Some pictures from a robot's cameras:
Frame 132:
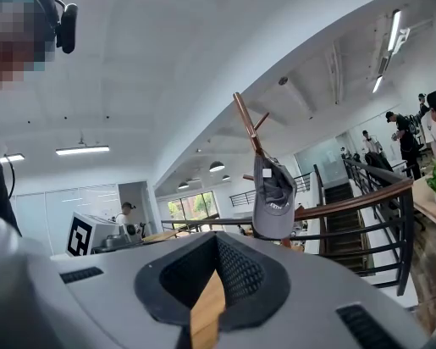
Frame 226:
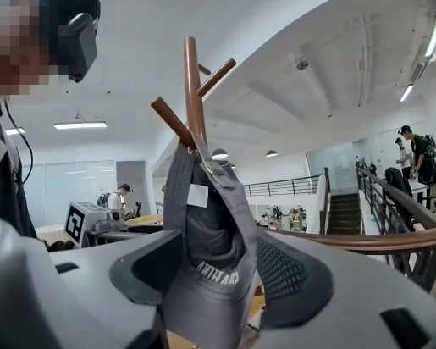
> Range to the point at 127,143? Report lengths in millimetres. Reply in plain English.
It's about 3343mm away.
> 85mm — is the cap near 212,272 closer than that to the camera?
No.
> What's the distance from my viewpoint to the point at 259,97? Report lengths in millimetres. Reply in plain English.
3144mm, roughly.
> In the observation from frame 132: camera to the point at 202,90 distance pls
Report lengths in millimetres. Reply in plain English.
Approximately 1615mm.
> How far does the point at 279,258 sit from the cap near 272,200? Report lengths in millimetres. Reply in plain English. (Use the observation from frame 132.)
Somewhere around 403mm.
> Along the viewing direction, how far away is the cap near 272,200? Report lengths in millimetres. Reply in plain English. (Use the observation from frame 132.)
Looks like 434mm.
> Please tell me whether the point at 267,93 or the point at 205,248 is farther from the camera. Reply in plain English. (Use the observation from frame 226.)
Looks like the point at 267,93.
